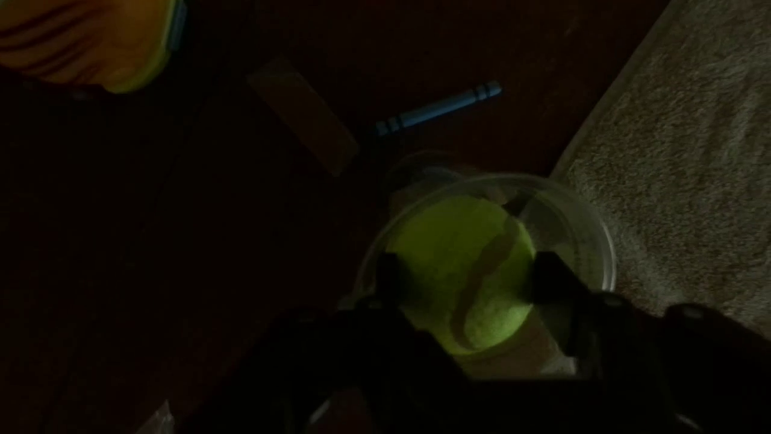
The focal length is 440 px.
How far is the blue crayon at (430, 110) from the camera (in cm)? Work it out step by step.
Physical size: about 7.5 cm
Edge pixels: (375, 131), (500, 86)
Apparent size = sqrt((500 - 375)^2 + (131 - 86)^2) = 133 px
Depth = focal length * physical size / apparent size = 440 * 7.5 / 133 = 24.8 cm
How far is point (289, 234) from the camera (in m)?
0.254
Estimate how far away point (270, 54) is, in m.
0.229
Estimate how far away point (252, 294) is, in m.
0.259
